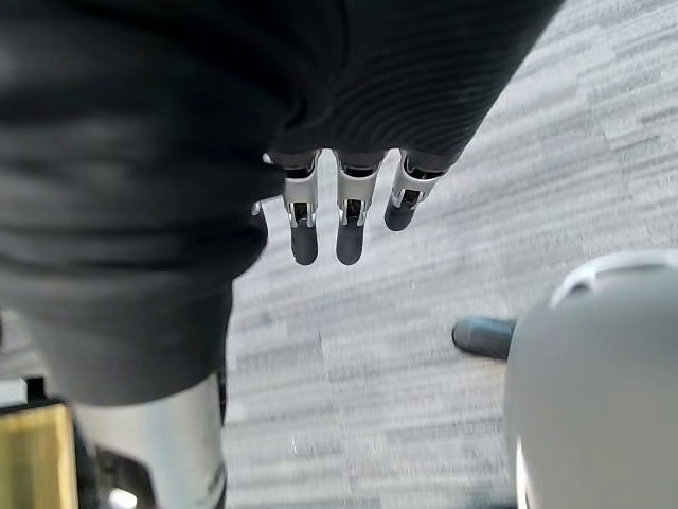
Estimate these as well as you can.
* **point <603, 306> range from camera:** 194 millimetres
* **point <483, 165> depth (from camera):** 548 millimetres
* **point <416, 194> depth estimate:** 131 millimetres
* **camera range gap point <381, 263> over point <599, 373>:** 434 millimetres
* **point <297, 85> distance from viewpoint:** 47 millimetres
